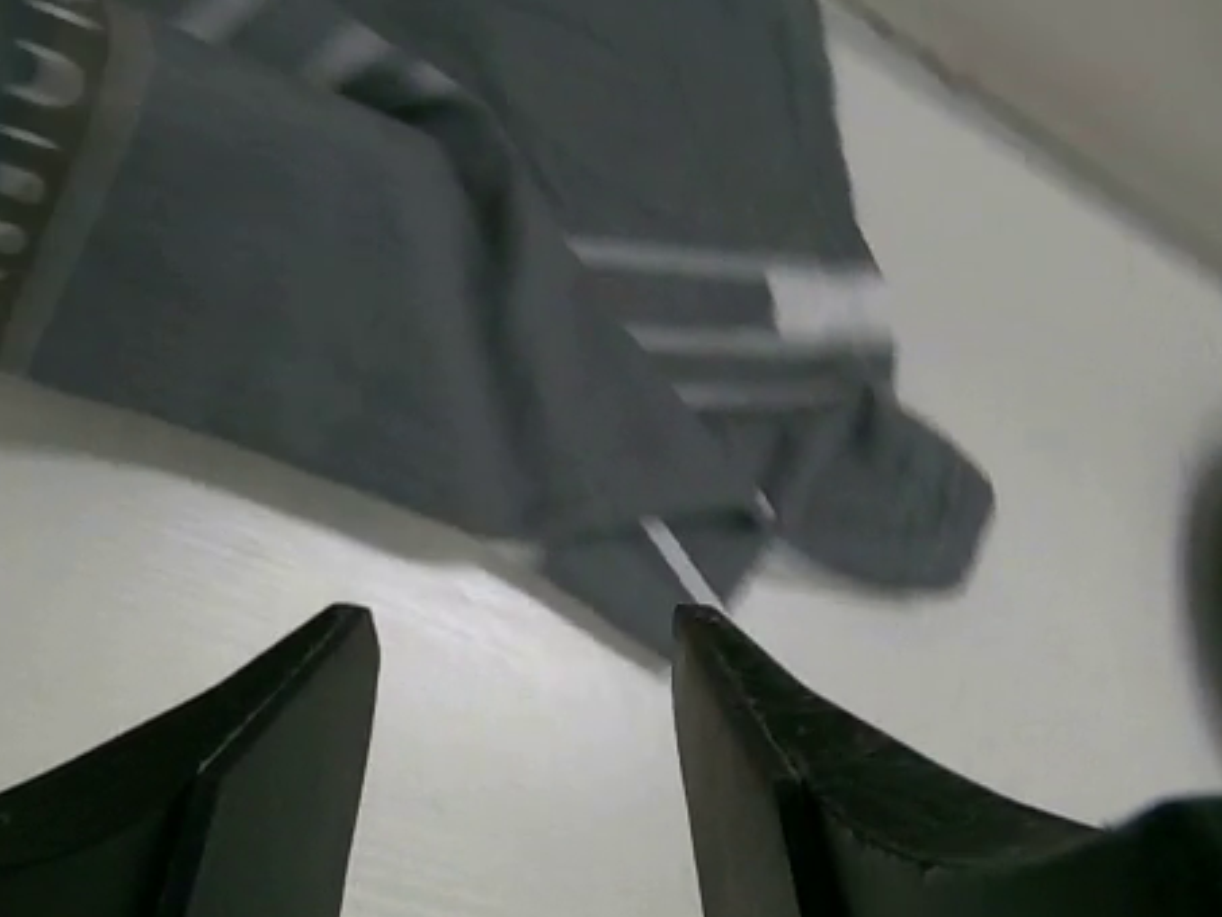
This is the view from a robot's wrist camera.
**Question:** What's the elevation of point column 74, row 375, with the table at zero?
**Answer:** 37 mm

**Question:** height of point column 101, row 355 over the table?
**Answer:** 41 mm

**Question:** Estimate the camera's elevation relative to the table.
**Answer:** 310 mm

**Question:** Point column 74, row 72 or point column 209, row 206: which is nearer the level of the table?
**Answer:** point column 209, row 206

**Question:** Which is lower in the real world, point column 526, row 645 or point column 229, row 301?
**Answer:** point column 526, row 645

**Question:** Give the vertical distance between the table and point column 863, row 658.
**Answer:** 0 mm

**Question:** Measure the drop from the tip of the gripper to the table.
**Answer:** 175 mm

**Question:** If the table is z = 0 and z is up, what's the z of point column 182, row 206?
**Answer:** 67 mm

